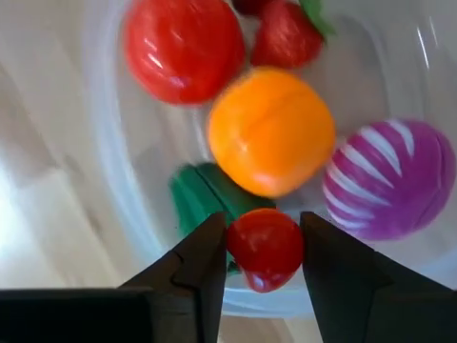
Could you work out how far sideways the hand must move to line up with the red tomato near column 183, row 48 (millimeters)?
left 34
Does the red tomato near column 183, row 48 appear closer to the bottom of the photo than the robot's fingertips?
no
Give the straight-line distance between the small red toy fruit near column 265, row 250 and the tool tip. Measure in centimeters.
2.0
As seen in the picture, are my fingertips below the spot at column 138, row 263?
no
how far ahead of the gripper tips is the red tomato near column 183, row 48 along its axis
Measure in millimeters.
42
